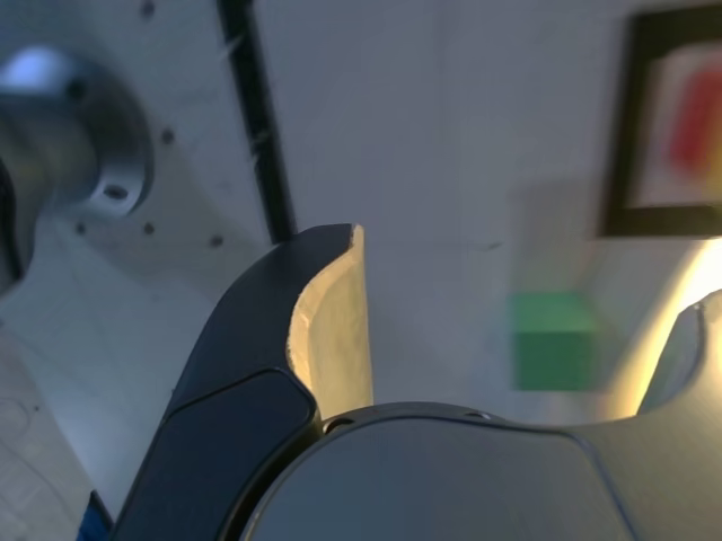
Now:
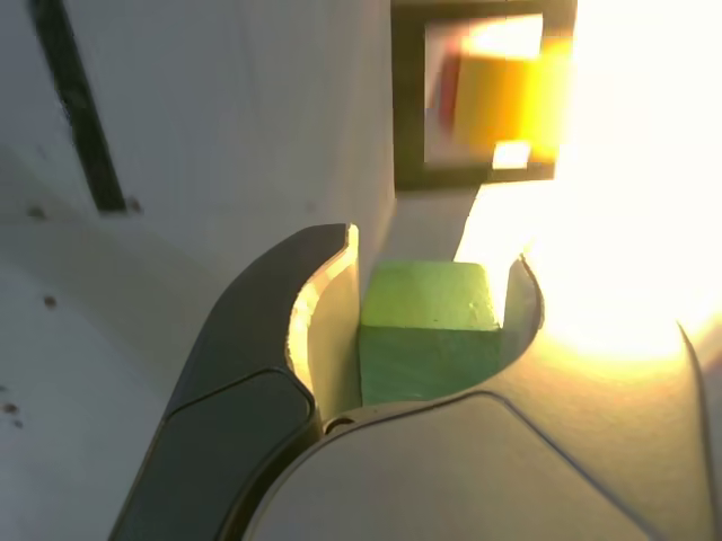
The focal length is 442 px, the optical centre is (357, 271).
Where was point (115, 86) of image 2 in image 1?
[302, 122]
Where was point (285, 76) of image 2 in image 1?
[484, 109]
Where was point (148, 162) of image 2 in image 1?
[326, 197]
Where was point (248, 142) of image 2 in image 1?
[433, 179]
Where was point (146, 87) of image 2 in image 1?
[332, 123]
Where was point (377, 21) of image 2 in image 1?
[604, 46]
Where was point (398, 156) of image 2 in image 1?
[606, 197]
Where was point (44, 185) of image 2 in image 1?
[226, 216]
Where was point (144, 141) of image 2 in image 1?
[325, 176]
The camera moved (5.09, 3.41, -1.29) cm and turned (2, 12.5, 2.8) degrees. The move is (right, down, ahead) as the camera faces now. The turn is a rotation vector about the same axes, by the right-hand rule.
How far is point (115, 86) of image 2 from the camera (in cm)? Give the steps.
In image 1: (302, 122)
Lens distortion: small
Corrected for the turn = (302, 122) rotated by (-2, -12.5, -2.8) degrees = (194, 137)
Shift in x = 194 - 115 = 79 px
Pixels from centre = 194 - 357 = -163 px
Depth = (focal length * move right - pixels from centre * move ahead) / shift = (442 * 5.09 - (-163) * (-1.29)) / 79 = (2249.78 - 210.27) / 79 = 2039.51 / 79 = 25.8 cm
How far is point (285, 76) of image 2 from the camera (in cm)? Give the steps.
In image 1: (484, 109)
Lens distortion: small
Corrected for the turn = (484, 109) rotated by (-2, -12.5, -2.8) degrees = (376, 128)
Shift in x = 376 - 285 = 91 px
Pixels from centre = 376 - 357 = 19 px
Depth = (focal length * move right - pixels from centre * move ahead) / shift = (442 * 5.09 - 19 * (-1.29)) / 91 = (2249.78 - (-24.51)) / 91 = 2274.29 / 91 = 25.0 cm
